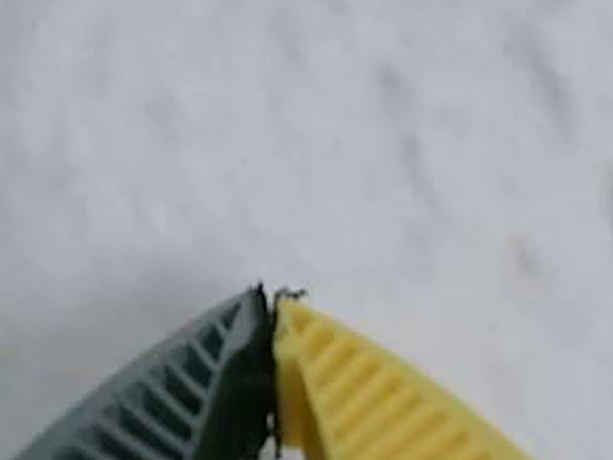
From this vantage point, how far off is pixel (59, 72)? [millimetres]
Roughly 159 millimetres.

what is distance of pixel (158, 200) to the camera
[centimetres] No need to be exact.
Looks like 15 centimetres.

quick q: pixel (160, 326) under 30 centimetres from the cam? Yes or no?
yes

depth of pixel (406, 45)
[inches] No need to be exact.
Roughly 6 inches from the viewpoint.

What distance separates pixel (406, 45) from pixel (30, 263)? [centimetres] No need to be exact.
Approximately 7 centimetres.

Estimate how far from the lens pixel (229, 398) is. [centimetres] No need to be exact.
Roughly 11 centimetres from the viewpoint.

